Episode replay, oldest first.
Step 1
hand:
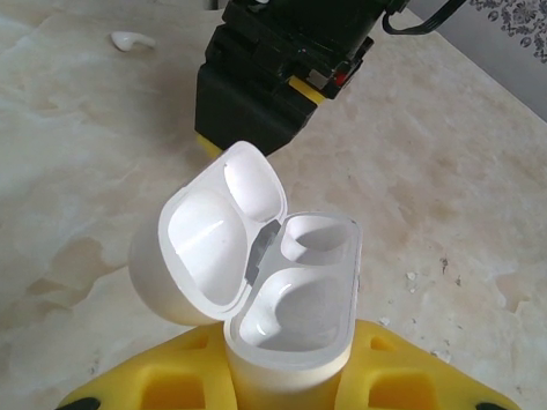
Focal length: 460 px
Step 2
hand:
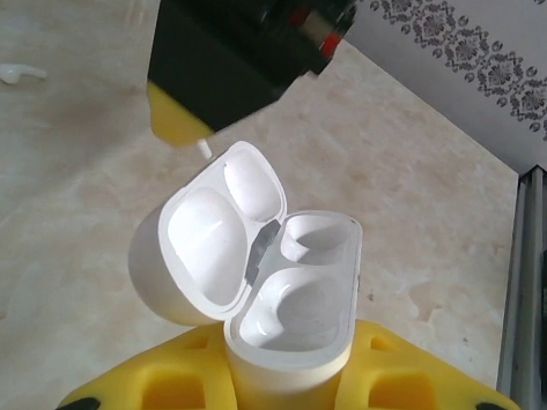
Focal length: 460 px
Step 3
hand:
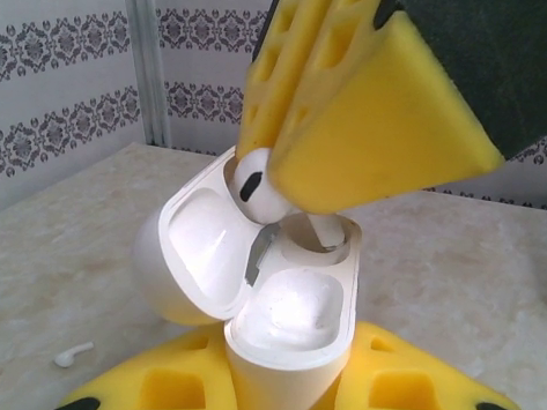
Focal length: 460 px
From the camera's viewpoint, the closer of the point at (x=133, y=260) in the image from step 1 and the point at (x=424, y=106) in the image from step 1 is the point at (x=133, y=260) in the image from step 1.
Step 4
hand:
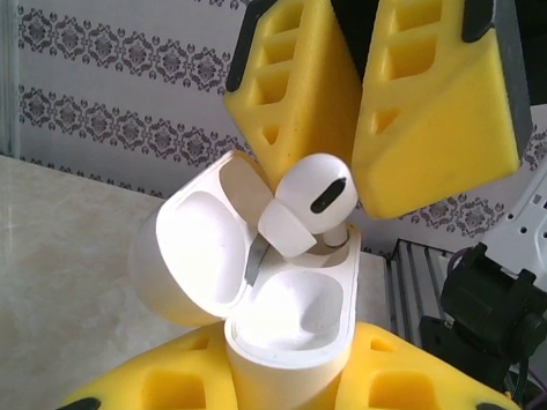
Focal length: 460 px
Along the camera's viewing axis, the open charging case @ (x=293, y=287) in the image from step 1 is 8.9 cm out.
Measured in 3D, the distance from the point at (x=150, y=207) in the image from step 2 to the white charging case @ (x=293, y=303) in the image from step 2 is 22.7 cm.
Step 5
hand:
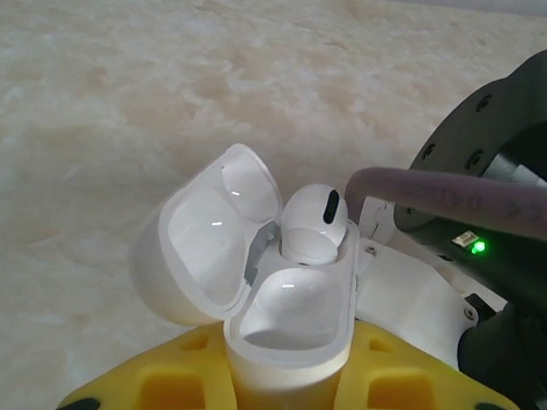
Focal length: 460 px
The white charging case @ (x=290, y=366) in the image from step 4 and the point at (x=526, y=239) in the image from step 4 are 38.7 cm apart.
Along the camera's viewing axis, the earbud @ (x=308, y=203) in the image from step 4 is 8.8 cm out.
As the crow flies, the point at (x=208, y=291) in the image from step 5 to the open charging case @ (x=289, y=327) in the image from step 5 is 1.6 cm.
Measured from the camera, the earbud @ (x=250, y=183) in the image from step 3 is 9.1 cm away.
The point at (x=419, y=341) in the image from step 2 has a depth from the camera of 32.8 cm.
